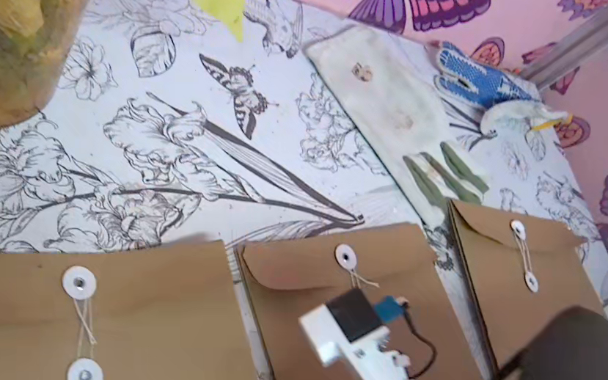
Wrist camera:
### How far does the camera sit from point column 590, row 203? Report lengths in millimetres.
909

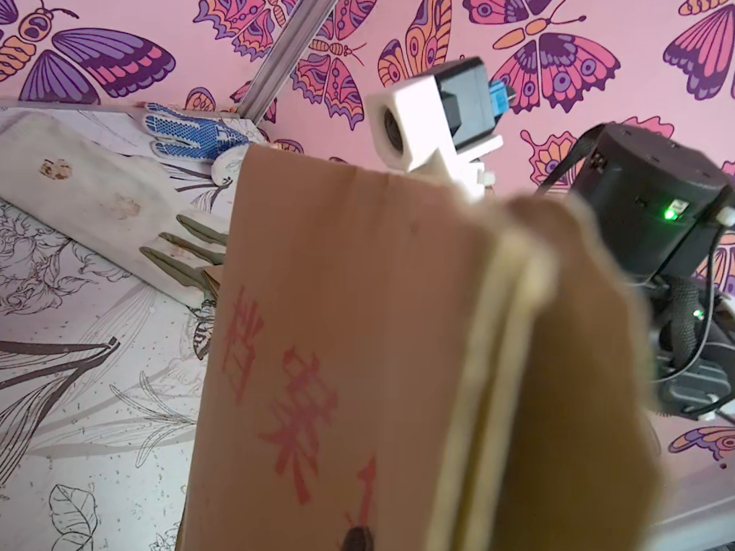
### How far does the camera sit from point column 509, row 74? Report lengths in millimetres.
697

